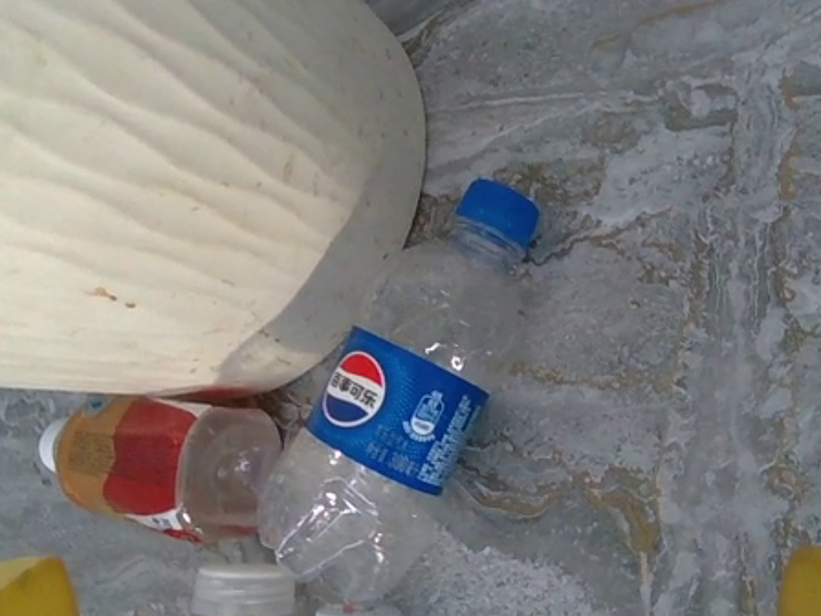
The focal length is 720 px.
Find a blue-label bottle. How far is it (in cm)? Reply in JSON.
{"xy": [402, 428], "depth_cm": 24.0}
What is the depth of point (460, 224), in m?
0.269
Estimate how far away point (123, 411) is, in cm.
31.9
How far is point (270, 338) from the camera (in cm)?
28.7
